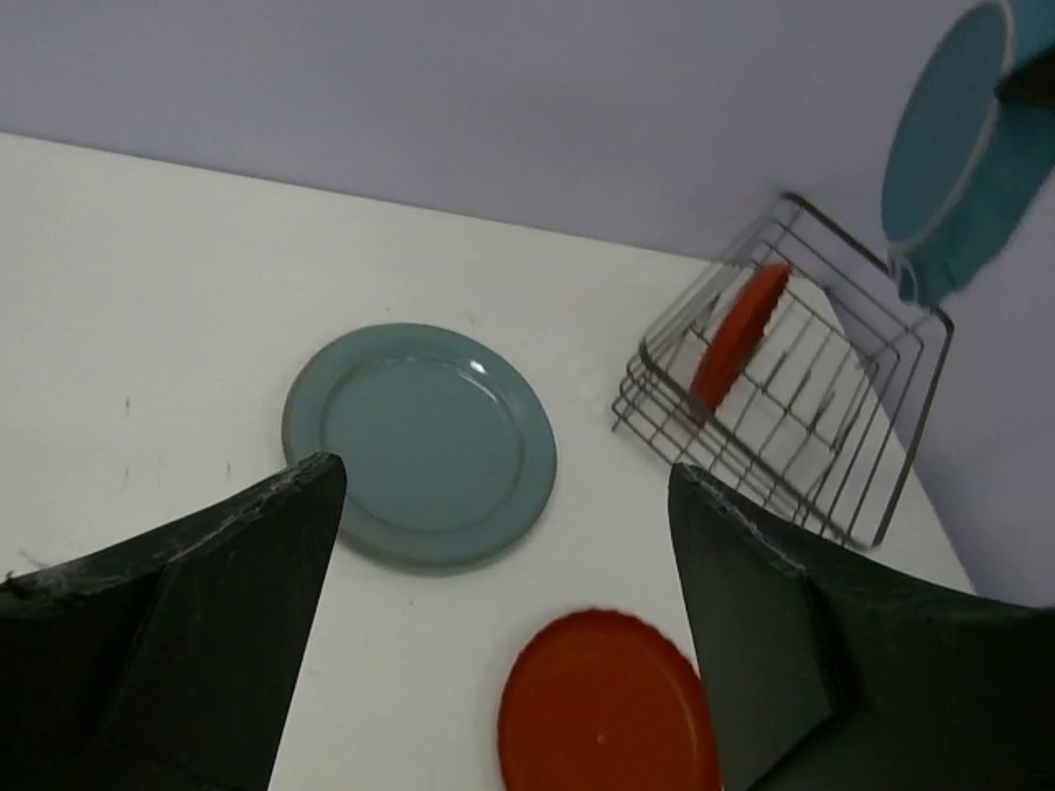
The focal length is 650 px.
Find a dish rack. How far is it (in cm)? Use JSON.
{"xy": [800, 437], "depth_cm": 70.1}
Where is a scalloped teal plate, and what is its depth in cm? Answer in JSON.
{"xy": [437, 429], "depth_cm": 53.3}
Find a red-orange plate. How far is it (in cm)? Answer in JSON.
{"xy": [602, 712], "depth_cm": 46.3}
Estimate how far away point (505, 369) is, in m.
0.58
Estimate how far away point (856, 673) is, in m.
0.06
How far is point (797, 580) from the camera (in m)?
0.08
